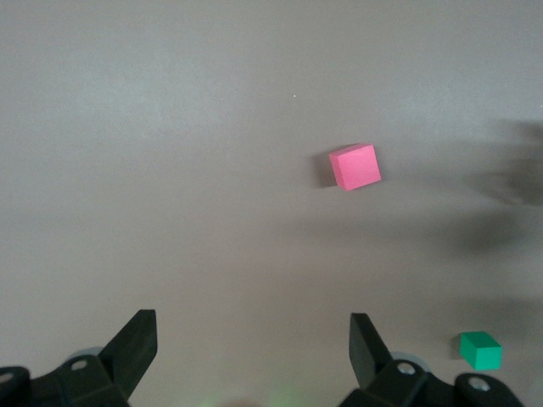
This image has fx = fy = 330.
Q1. How far does the camera sit from the green cube at (480, 349)?
A1. 62.0 cm.

Q2. I need to know which of the red cube at (355, 165) and point (422, 264) is farther from the camera.
A2. Point (422, 264).

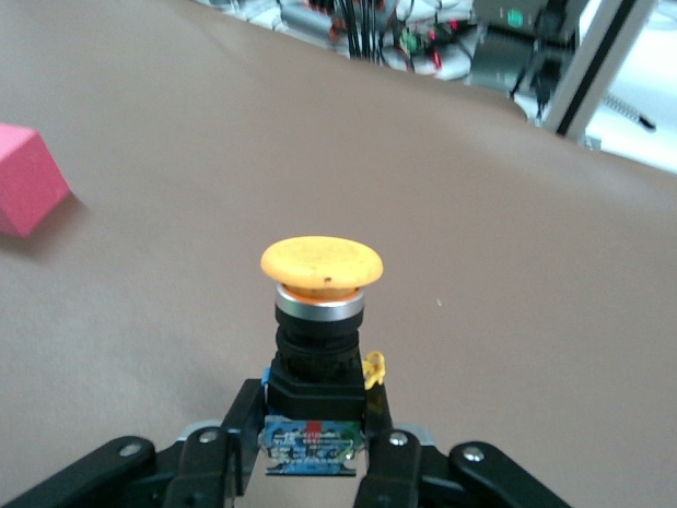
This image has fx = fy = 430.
Q3. How far does the camera sit from the button at (321, 321)?
A3. 12.3 cm.

Q4. I need to know which of point (60, 369) and point (150, 286) is farther from the camera.
A4. Point (150, 286).

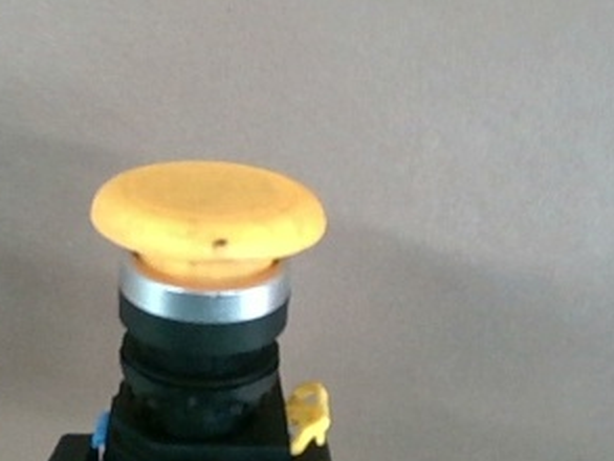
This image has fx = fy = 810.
Q5. How far does the camera sit from point (30, 221)?
A5. 24.2 cm.

Q6. I need to know which of the button at (206, 325) and point (495, 174) is farther from the camera.
A6. Point (495, 174).

